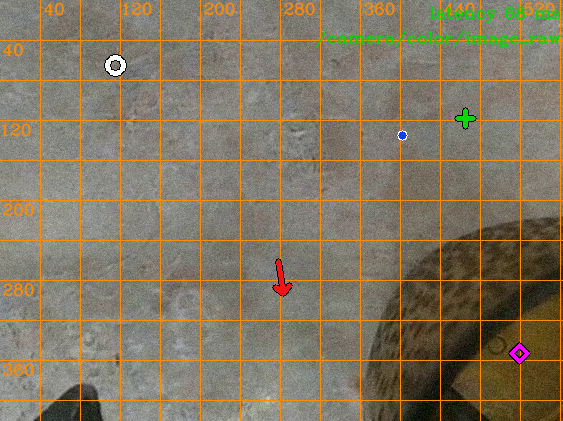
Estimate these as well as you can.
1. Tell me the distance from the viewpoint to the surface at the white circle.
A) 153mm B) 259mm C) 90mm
A)
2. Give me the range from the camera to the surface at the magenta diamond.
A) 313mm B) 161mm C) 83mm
B)
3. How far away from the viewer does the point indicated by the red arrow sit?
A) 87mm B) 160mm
B)
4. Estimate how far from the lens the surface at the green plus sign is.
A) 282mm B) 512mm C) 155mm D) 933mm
C)
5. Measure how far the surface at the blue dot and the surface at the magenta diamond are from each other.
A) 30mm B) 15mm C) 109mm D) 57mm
D)
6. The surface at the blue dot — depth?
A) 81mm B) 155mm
B)
